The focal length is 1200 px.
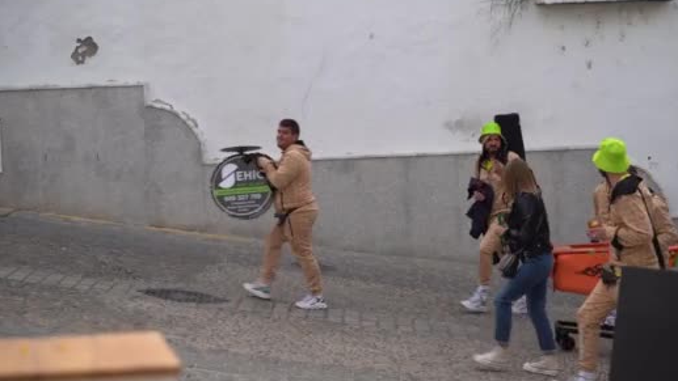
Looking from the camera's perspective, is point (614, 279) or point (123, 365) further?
point (614, 279)

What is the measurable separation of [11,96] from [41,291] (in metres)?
3.73

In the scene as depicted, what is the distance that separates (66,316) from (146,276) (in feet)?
5.48

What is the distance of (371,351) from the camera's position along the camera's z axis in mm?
8979

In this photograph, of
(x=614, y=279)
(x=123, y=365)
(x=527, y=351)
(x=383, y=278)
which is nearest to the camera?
(x=123, y=365)

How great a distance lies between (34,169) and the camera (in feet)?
41.7

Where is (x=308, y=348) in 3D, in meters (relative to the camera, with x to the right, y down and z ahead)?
(-0.22, 1.17, 8.88)

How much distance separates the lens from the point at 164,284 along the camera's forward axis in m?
10.4

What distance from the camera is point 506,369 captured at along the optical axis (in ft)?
28.7

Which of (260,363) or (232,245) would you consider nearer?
(260,363)

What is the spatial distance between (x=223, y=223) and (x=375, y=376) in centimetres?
489

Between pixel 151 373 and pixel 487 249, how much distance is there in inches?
279

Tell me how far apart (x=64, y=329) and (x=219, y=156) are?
447 centimetres

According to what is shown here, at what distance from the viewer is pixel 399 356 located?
889cm

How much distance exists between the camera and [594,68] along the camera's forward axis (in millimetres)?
13226

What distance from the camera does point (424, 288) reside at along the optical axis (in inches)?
456

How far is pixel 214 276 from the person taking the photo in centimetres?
1096

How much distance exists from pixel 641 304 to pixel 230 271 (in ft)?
19.4

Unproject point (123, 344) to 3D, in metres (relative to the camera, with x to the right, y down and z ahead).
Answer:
(-0.69, 0.49, 3.83)

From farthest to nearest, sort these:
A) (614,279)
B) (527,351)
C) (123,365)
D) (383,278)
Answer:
(383,278) > (527,351) > (614,279) > (123,365)

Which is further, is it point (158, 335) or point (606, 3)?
point (606, 3)

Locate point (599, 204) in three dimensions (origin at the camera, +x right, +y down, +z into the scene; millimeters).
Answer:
(1967, 109, 9016)

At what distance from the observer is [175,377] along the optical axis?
3.53 m
